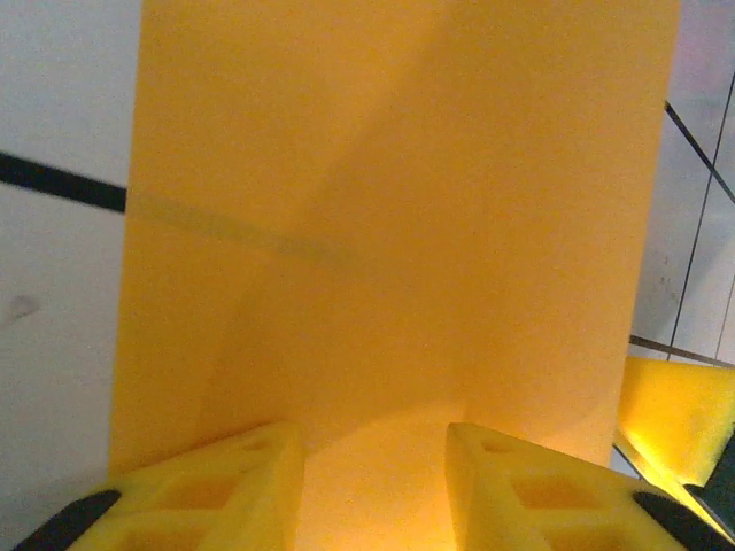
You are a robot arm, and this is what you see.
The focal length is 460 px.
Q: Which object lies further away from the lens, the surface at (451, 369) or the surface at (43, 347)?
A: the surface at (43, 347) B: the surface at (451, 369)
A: B
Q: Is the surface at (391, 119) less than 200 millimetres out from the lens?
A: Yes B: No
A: A
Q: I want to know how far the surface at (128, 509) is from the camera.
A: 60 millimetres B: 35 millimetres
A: A
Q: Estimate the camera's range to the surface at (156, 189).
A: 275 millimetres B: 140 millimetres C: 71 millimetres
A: C
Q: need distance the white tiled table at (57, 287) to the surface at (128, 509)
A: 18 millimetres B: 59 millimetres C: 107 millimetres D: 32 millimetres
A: D
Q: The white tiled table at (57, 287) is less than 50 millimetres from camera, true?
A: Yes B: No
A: B
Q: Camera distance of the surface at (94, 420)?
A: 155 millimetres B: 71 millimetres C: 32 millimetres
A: B
